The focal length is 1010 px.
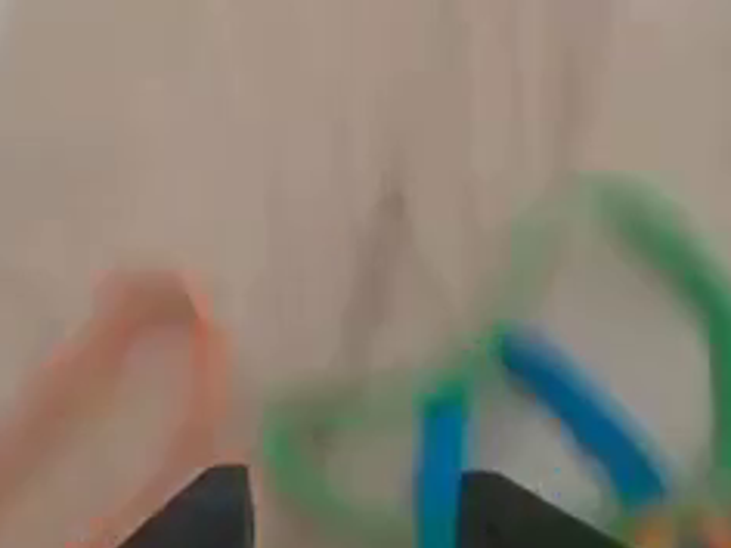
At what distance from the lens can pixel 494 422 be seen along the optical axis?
0.445ft

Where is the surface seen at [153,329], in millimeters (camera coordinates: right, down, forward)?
(-30, 8, 139)

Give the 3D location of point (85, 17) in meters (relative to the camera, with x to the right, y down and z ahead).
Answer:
(-0.044, -0.040, 0.156)

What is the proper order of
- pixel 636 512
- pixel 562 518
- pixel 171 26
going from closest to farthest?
pixel 562 518, pixel 636 512, pixel 171 26

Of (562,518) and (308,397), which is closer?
(562,518)

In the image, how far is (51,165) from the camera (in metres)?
0.148

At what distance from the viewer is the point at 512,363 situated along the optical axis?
0.454 feet

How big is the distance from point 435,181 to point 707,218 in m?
0.038

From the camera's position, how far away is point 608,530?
131 mm

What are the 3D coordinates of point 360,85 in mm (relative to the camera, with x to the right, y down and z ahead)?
(-1, -28, 152)

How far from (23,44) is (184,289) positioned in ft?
0.160

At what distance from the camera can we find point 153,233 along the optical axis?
0.144 m

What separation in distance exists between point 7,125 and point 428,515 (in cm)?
8.5

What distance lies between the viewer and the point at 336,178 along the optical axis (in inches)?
5.79

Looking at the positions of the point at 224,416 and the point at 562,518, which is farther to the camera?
the point at 224,416

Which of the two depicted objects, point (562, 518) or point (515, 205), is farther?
point (515, 205)

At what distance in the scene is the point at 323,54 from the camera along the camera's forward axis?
0.153 m

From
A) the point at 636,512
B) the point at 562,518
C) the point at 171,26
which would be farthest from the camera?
the point at 171,26

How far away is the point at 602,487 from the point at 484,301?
2.9 centimetres

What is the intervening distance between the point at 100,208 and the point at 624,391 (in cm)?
7.8

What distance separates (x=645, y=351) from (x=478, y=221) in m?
0.029

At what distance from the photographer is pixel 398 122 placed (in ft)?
0.492

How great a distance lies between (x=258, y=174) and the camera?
147mm
